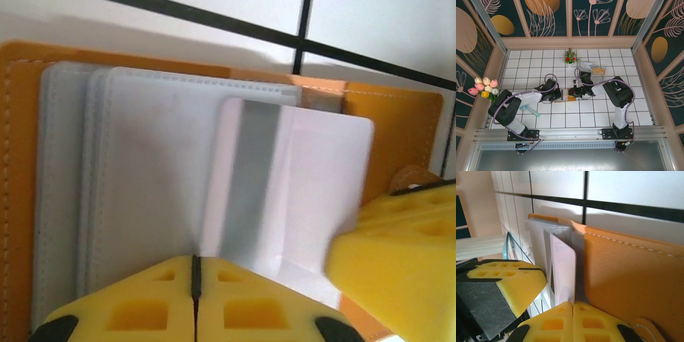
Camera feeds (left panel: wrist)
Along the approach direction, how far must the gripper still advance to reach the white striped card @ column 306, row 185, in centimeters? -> 2.2 centimeters ahead.
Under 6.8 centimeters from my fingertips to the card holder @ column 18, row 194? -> Yes.
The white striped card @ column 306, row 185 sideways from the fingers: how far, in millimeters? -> From here, 32 millimeters to the right.
